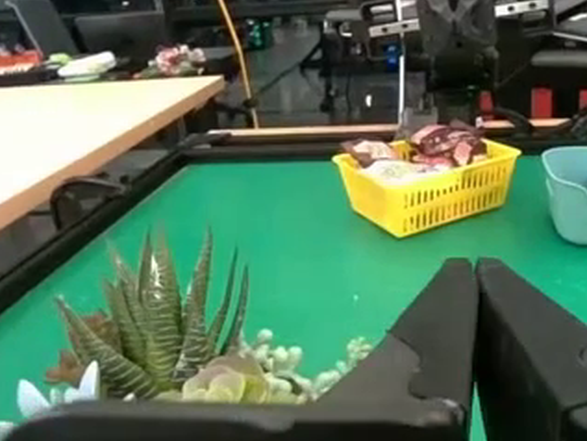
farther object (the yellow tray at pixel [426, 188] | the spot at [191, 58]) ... spot at [191, 58]
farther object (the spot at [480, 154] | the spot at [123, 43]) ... spot at [123, 43]
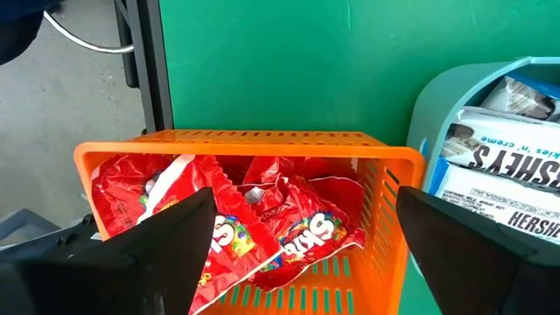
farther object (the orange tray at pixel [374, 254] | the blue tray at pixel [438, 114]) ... orange tray
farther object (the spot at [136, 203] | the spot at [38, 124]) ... spot at [38, 124]
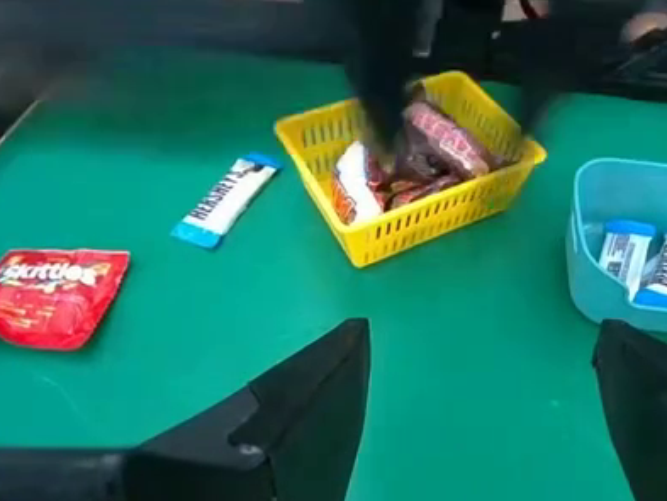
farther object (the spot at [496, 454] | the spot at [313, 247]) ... spot at [313, 247]
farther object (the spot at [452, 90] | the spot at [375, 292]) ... spot at [452, 90]
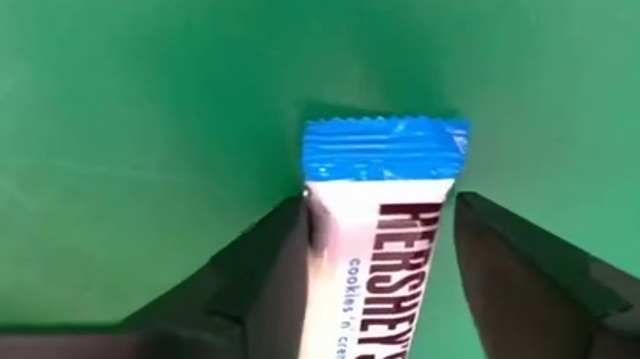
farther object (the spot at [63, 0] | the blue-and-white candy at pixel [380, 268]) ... blue-and-white candy at pixel [380, 268]
